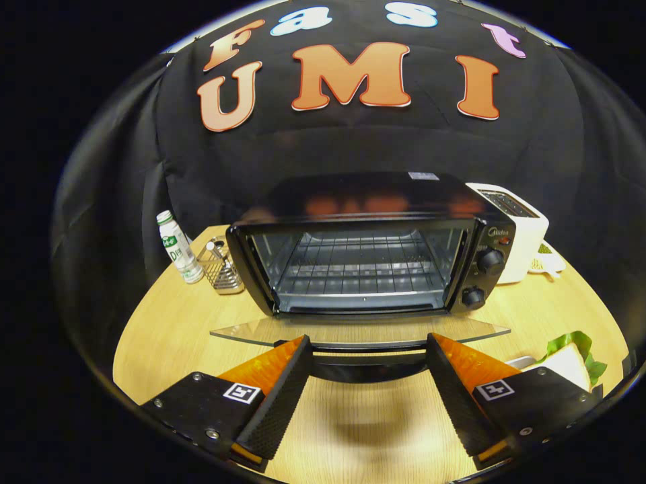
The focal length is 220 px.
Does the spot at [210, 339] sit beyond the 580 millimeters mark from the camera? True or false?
false
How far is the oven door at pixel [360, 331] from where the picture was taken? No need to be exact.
294 millimeters
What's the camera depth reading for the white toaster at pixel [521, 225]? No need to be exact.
234 millimeters
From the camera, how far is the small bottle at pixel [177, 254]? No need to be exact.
406 millimeters
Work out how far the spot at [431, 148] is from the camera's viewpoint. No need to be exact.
546 millimeters
